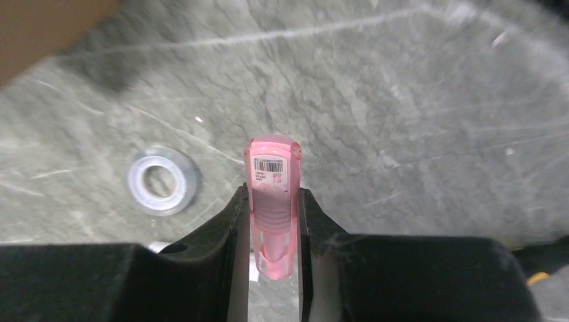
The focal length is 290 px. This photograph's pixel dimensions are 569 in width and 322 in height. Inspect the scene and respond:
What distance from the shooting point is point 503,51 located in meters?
0.187

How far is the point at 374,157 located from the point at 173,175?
14.3 cm

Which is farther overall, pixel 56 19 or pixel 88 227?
pixel 88 227

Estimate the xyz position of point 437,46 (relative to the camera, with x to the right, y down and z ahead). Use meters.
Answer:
(0.095, -0.073, 0.186)

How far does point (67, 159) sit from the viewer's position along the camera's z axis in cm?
20.6

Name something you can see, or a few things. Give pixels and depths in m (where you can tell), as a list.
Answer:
- white ring (160, 181)
- pink translucent tube (272, 167): 0.129 m

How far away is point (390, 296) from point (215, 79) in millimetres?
185

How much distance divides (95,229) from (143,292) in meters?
0.223

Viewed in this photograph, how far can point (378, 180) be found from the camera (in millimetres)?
210

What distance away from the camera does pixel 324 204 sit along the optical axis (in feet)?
0.704

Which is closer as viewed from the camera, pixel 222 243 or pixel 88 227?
pixel 222 243

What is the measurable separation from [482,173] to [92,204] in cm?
28.7

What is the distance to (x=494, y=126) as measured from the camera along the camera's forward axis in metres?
0.199

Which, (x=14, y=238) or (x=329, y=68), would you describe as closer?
(x=329, y=68)

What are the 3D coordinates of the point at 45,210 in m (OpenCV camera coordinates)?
(-0.183, 0.038, 0.217)

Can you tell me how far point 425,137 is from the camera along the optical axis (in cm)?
20.2

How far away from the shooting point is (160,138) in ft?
0.664

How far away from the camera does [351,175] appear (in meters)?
0.209
